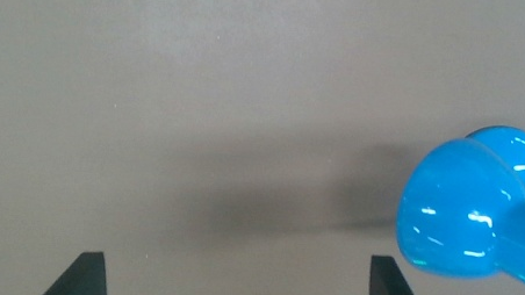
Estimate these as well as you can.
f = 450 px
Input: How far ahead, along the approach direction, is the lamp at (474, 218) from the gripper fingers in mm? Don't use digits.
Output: One hundred fifty-three millimetres.
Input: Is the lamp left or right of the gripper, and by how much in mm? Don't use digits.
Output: One hundred fifty-eight millimetres right.
